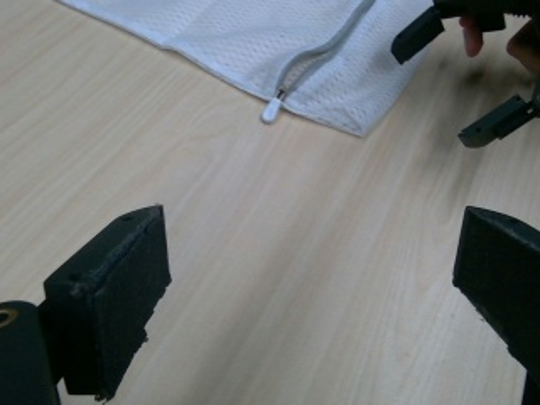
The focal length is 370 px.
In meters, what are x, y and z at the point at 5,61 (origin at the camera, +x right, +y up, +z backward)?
(-0.208, 0.111, -0.292)

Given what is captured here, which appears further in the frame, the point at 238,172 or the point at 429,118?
the point at 429,118

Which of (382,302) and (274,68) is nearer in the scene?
(382,302)

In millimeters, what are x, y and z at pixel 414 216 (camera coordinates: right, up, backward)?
(98, -10, -247)

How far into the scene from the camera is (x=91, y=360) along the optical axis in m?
0.06

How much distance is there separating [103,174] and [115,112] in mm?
54

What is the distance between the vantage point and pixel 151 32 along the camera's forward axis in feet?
1.03

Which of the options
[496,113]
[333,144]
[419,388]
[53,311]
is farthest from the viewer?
[333,144]

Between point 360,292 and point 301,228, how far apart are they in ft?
0.18

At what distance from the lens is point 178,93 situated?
28.6 centimetres

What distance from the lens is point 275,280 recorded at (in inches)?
8.70

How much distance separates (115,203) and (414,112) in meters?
0.23

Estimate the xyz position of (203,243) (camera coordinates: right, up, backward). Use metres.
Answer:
(-0.041, -0.026, -0.230)

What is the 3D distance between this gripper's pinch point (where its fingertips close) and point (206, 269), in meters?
0.12

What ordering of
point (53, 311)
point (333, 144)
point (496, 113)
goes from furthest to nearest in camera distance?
point (333, 144) > point (496, 113) > point (53, 311)

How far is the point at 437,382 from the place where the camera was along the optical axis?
0.20 meters

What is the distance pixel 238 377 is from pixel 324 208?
0.379ft

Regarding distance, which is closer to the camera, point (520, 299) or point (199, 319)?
point (520, 299)

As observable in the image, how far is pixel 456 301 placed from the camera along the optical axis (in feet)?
0.72

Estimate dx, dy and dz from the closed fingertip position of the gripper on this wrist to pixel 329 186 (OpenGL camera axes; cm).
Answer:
(2.9, 1.9, -14.1)

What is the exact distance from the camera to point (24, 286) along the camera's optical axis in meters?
0.21

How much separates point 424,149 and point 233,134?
144 mm

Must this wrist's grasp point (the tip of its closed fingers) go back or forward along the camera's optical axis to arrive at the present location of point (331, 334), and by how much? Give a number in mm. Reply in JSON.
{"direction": "forward", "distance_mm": 95}

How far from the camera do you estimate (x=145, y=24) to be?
317 mm

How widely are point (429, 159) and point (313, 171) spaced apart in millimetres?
90

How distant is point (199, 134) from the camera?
0.27 meters

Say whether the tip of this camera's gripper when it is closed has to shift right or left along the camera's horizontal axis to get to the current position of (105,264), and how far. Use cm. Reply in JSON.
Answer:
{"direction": "left", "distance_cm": 4.2}
